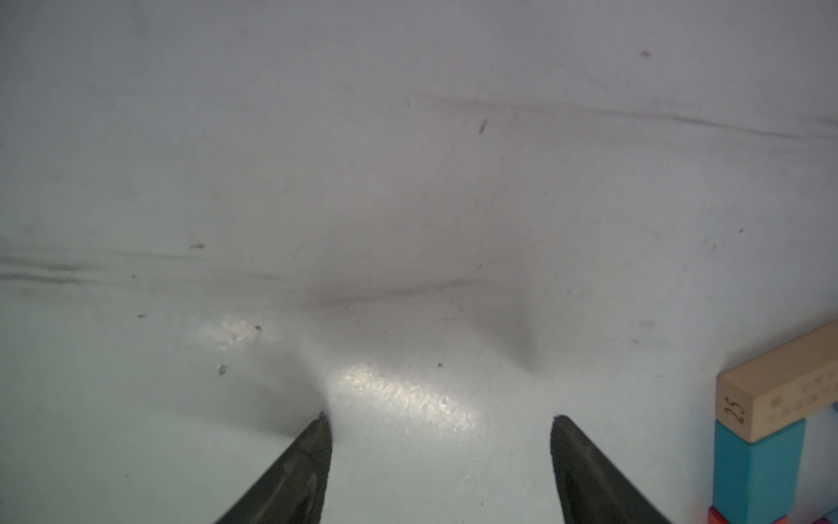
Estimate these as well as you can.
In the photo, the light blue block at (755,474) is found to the right of the gripper.
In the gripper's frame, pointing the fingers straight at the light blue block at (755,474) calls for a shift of 14.9 cm right and 5.3 cm down.
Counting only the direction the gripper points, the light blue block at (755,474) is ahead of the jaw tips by 1.5 cm.
